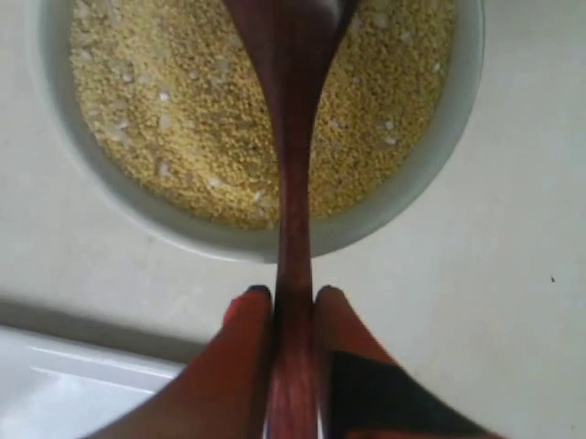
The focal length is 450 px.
(1) What's the camera depth reading for pixel x=276, y=39 (millimeters)?
Solution: 111 millimeters.
(2) What distance separates pixel x=416, y=181 from the camera (millimeters)?
Solution: 127 millimeters.
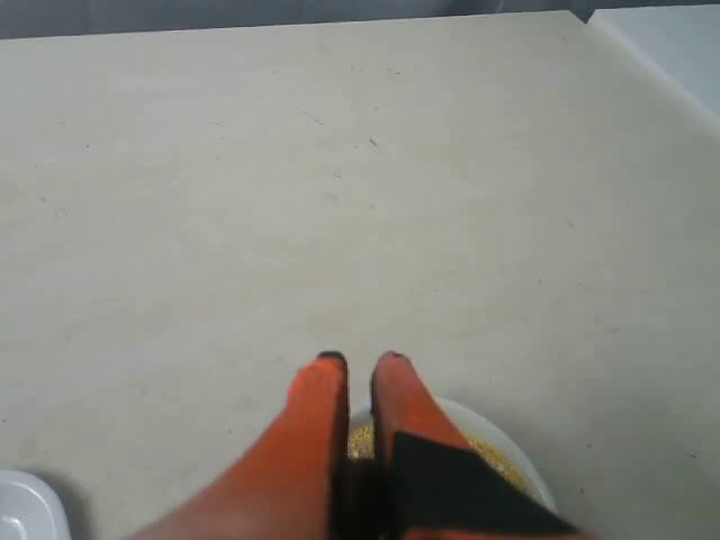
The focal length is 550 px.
(3) What's the camera depth reading for pixel x=179, y=141 (millimeters)?
Solution: 417 millimeters.
(4) What distance separates pixel x=691, y=36 from the camera (millimeters)?
Solution: 761 millimeters.
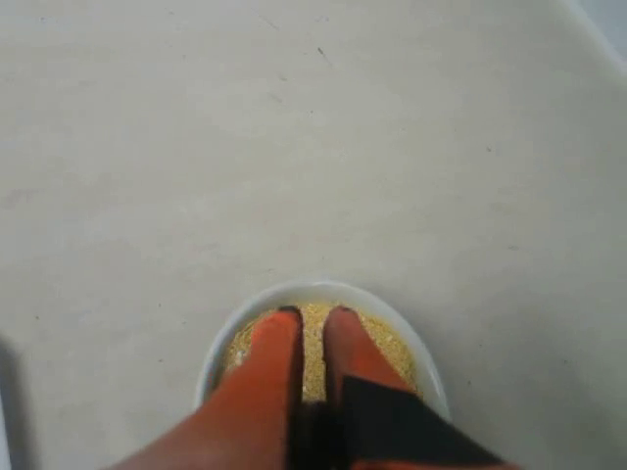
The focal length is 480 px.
(5) What's the camera depth reading for pixel x=242, y=371 (millimeters)?
Solution: 86 millimeters.
(6) What distance separates pixel x=283, y=263 from the camera (millimeters)?
Solution: 313 millimeters.
